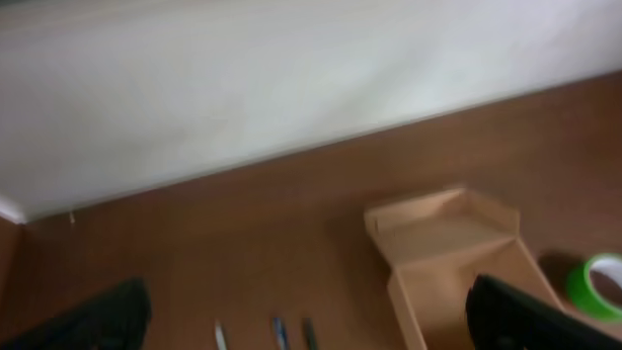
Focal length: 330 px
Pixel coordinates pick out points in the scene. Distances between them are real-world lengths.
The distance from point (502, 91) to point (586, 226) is 0.331 m.
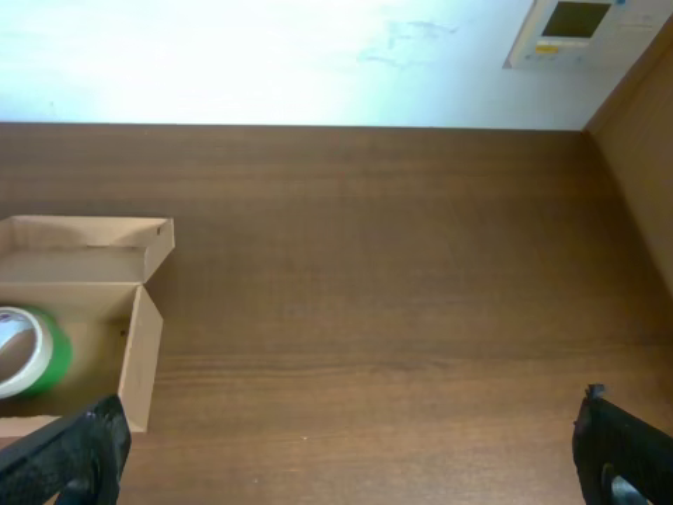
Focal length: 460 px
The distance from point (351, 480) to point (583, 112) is 0.722 m.
